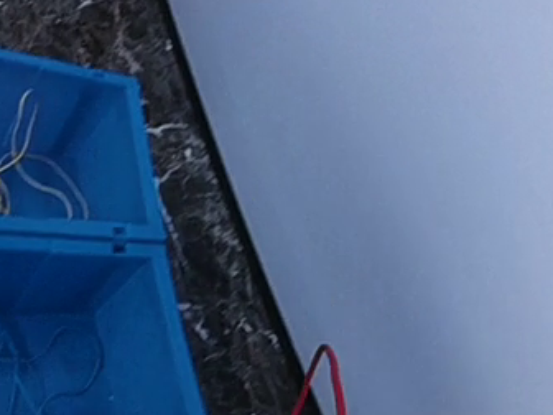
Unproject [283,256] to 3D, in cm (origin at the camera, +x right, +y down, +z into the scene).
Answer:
(0.8, 5.4, 62.4)

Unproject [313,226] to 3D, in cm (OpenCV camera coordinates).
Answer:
(3.9, 2.0, 59.1)

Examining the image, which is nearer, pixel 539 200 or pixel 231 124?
pixel 539 200

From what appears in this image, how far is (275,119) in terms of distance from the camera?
0.63 metres

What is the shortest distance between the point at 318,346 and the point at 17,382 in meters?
0.30

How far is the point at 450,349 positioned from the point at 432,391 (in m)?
0.05

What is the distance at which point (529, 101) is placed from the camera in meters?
0.42

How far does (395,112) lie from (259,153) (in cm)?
18.7

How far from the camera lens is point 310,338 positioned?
599 millimetres

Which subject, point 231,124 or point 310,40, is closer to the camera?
point 310,40

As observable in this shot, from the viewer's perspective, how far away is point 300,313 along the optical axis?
608mm

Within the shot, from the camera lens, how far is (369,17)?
21.05 inches

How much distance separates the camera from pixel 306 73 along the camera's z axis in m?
0.59

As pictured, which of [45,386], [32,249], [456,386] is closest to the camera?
[32,249]

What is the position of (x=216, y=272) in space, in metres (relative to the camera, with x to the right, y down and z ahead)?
(-0.062, 0.066, 0.572)

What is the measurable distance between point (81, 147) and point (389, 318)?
0.33 meters

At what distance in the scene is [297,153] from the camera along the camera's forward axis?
0.60 meters

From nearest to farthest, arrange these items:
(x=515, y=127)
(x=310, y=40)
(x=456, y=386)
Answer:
(x=515, y=127) < (x=456, y=386) < (x=310, y=40)

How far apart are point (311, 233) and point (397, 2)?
0.824 feet

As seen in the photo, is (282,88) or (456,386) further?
(282,88)

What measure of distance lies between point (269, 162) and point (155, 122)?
5.36 inches

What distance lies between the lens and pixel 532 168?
424 millimetres

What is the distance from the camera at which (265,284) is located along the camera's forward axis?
0.63 m
